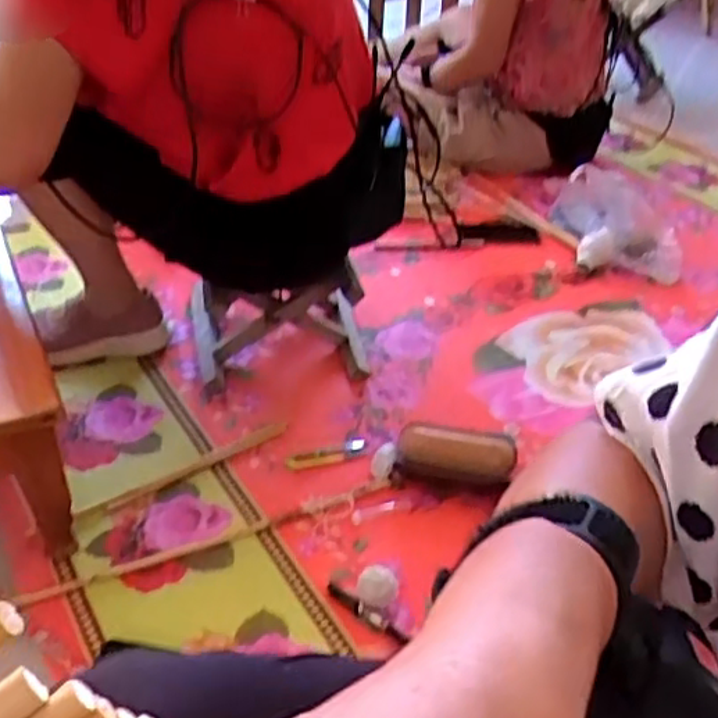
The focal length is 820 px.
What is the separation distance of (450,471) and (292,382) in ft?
1.015

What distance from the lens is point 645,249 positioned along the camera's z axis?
4.895ft

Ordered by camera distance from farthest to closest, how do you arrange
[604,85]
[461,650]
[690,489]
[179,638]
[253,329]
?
[604,85]
[253,329]
[179,638]
[690,489]
[461,650]

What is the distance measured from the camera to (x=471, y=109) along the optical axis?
1.742 m

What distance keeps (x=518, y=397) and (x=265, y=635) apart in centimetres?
52.8

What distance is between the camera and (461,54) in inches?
67.58

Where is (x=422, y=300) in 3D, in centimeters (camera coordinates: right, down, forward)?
(11.0, -10.0, 140.5)

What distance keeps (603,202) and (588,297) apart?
269 millimetres

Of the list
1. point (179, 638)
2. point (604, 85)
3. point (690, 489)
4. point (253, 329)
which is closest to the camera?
point (690, 489)

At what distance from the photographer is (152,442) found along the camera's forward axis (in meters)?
1.136

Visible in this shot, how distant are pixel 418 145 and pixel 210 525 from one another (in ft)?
3.124

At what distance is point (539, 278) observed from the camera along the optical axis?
1.478 m

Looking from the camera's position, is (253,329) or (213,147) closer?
(213,147)

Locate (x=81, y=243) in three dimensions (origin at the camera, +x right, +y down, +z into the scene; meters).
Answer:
(-0.408, -0.169, 1.207)

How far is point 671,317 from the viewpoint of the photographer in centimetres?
140.6

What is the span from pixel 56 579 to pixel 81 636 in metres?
0.095

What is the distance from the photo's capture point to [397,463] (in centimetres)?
107.0

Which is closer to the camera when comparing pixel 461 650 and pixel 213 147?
pixel 461 650

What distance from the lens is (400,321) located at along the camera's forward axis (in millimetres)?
1343

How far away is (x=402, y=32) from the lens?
2.577 meters

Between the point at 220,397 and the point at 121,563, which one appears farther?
the point at 220,397

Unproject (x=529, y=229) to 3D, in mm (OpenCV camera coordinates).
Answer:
(334, -253, 1600)

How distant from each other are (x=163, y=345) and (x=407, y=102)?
53.5cm
